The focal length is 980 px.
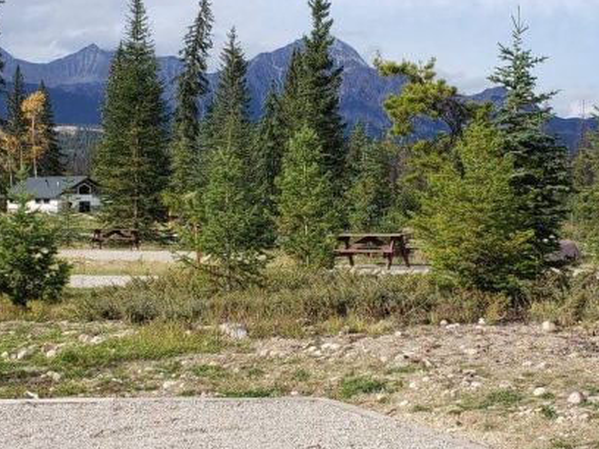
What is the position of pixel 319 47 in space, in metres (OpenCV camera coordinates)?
(0.87, -7.82, 43.56)

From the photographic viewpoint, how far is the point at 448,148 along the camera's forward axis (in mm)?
30849

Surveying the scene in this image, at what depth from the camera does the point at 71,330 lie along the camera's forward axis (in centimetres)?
1220

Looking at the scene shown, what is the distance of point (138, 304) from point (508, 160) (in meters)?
5.64

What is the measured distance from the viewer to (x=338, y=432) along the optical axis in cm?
721

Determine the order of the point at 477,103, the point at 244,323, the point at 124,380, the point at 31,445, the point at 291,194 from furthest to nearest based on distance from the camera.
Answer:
1. the point at 477,103
2. the point at 291,194
3. the point at 244,323
4. the point at 124,380
5. the point at 31,445

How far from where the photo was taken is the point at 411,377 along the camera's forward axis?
29.2 feet

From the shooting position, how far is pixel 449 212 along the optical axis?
13.6 m

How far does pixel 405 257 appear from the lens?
25.2m

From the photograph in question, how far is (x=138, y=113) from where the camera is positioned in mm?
47124

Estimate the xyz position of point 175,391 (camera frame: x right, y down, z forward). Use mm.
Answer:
(-1124, 1512, 8829)

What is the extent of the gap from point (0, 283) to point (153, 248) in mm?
26962

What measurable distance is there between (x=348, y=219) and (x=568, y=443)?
3360 cm

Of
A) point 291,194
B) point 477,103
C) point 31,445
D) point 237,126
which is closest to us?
point 31,445

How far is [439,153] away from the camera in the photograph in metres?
30.4

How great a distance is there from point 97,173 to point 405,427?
1651 inches

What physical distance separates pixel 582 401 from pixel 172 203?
10.6 m

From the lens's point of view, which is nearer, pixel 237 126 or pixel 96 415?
pixel 96 415

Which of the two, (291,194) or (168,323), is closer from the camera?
(168,323)

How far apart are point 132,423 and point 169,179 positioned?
41953 mm

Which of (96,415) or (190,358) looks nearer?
(96,415)

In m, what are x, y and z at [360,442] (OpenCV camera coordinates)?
(0.43, 1.55, 6.90)

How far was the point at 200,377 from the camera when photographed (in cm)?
935
